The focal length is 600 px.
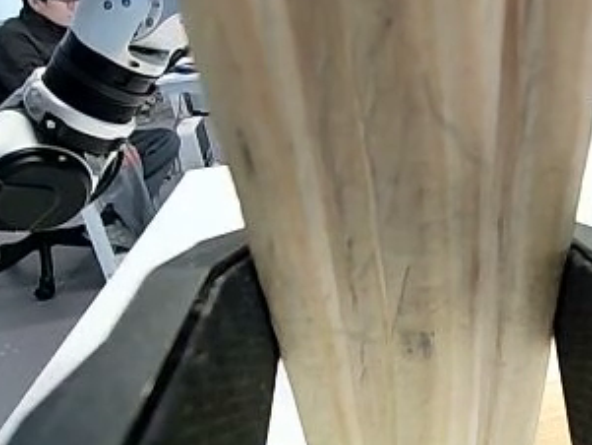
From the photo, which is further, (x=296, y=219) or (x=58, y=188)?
(x=58, y=188)

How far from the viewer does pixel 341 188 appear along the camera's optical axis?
71 mm

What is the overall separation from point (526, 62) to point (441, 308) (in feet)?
0.11

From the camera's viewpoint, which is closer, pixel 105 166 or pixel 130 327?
pixel 130 327

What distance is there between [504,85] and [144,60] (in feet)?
1.22

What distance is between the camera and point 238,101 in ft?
0.23

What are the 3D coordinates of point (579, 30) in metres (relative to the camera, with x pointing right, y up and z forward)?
(0.031, 0.021, 0.061)

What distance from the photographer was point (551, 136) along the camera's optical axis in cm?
6.6

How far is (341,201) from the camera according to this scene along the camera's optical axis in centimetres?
7.2

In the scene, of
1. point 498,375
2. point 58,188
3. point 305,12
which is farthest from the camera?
point 58,188

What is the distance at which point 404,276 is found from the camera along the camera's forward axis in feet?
0.25

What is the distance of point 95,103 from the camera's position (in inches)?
16.46

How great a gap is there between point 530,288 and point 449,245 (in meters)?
0.01

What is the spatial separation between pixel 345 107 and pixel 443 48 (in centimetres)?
1.3

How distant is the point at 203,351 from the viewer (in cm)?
7.0

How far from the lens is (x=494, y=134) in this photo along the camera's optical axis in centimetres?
6.6

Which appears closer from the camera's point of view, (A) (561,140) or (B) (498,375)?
(A) (561,140)

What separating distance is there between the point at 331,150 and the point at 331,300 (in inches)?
0.88

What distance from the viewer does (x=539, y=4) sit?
60mm

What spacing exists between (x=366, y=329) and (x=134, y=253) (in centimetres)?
58.8

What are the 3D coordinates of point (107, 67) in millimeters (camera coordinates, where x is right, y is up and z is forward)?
(-118, 99, 406)

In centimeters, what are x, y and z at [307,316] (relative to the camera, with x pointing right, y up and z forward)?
(0.2, -1.3, 8.4)

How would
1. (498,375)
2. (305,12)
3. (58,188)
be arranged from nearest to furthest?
(305,12)
(498,375)
(58,188)
